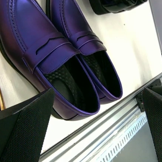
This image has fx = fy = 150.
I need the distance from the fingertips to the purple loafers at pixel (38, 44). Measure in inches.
6.0 in from the fingertips.
